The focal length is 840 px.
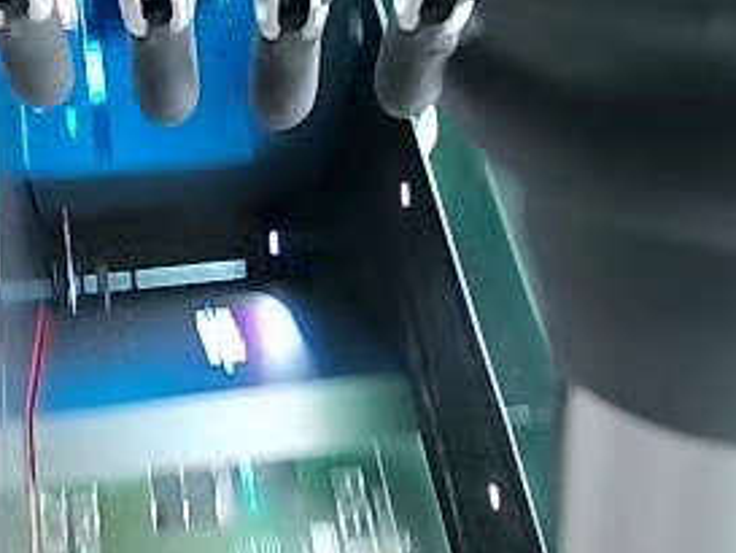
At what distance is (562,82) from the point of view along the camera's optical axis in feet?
0.28

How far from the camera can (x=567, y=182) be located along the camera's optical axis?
85 millimetres

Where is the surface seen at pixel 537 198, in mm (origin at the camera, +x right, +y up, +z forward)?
(17, 8, 90)

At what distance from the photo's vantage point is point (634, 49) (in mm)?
77

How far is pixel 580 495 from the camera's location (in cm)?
10.9

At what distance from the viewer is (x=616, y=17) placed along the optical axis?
7.5cm

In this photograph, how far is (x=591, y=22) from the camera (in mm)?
77

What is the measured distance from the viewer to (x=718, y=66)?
75 mm

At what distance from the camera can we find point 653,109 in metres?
0.08

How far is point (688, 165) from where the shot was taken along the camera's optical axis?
78 mm
